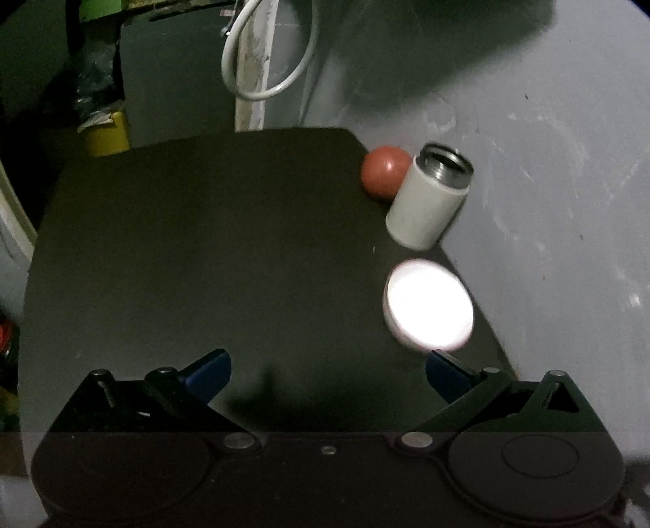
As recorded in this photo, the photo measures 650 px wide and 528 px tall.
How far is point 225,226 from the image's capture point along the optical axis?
1.008 ft

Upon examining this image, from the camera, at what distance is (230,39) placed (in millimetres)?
361

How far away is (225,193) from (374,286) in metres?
0.201

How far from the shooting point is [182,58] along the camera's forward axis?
2.225 feet

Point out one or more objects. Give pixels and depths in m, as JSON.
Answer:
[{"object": "yellow bin", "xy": [108, 134], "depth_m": 1.099}, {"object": "grey wall", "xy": [549, 203], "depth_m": 0.211}, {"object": "dark table", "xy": [203, 252], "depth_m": 0.283}, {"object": "white bowl", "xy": [429, 311], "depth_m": 0.258}, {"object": "red ball", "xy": [384, 171], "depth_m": 0.333}]

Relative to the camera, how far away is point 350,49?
0.412 meters

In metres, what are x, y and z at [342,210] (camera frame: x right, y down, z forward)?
(0.018, -0.081, 0.354)

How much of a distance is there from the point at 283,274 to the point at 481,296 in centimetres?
22.0

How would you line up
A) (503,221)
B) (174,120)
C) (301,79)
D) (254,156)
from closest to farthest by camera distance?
(503,221)
(254,156)
(301,79)
(174,120)

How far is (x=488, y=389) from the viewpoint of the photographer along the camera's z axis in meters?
0.086

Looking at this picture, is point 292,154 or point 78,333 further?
point 292,154

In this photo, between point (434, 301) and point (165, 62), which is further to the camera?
point (165, 62)

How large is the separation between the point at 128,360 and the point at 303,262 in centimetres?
19.0

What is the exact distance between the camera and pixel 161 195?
315 millimetres

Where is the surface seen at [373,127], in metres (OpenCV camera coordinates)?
(0.073, -0.235, 0.426)

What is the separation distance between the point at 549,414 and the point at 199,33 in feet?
3.474

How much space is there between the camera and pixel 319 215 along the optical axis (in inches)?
13.44

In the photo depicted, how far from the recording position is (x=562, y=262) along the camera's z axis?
21.1cm
